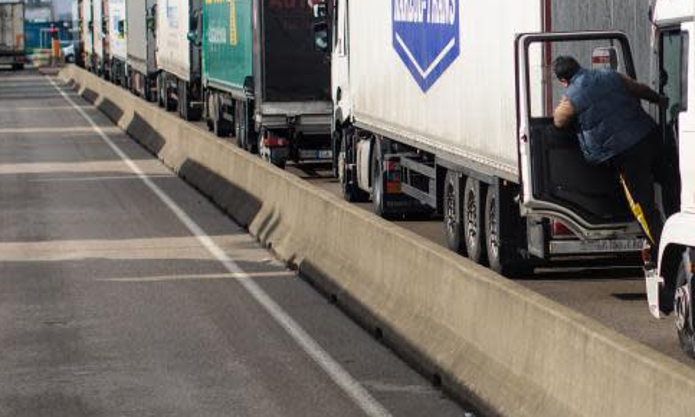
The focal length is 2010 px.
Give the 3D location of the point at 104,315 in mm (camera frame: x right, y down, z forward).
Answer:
(-2042, 899, 16913)

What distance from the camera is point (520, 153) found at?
16809 millimetres

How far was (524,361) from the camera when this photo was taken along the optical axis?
38.1 ft

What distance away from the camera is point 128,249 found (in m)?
22.2

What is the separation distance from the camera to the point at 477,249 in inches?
769

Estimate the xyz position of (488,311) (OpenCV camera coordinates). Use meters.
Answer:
(0.88, 0.64, 12.58)

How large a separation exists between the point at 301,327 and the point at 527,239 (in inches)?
120

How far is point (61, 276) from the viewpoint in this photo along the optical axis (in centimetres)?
1980

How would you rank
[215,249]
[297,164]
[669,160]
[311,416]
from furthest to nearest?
[297,164] → [215,249] → [669,160] → [311,416]

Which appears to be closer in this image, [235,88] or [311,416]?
[311,416]

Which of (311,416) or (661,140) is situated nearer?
(311,416)

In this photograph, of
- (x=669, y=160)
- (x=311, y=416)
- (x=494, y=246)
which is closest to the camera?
(x=311, y=416)

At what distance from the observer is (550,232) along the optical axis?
57.8 feet

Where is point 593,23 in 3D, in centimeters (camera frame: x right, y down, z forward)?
(206, -154, 1676)

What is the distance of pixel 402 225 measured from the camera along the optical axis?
79.4 ft

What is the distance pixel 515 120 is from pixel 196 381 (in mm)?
4721

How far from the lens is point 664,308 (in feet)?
47.7

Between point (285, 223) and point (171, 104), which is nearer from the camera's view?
point (285, 223)

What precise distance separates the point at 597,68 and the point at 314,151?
17167 mm

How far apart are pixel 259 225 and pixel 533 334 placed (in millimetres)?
12083

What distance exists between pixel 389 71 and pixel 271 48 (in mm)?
9570

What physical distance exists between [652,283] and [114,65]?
64370 millimetres

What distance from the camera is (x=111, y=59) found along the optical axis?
7876cm
